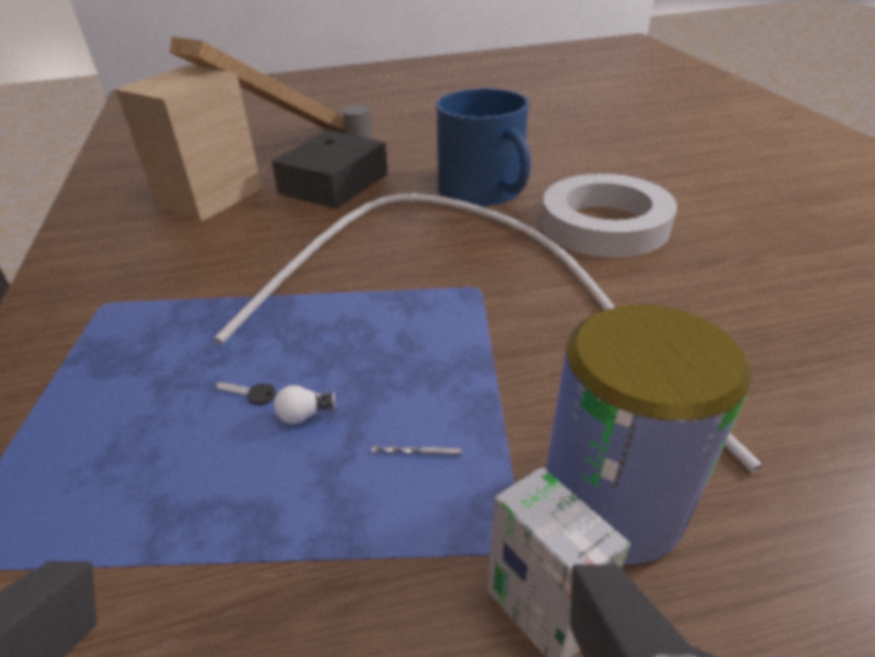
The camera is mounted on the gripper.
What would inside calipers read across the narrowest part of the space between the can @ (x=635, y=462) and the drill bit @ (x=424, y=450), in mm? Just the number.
50
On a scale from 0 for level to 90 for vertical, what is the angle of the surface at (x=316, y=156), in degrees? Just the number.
0
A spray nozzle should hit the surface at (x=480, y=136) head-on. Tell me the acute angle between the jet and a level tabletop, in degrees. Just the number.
0
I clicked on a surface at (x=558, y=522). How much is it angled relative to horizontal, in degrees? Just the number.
0
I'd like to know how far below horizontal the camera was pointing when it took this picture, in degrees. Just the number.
37
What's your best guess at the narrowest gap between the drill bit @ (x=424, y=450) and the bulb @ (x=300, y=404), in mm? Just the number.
36
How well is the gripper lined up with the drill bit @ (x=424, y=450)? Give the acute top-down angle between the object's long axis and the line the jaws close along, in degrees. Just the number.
4
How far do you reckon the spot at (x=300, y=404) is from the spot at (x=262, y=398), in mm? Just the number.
42
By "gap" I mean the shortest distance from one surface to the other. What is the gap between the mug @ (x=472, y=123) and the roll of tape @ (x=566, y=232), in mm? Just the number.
19
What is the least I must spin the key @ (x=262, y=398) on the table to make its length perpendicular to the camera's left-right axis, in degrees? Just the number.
73
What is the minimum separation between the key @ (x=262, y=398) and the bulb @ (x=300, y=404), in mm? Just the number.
14
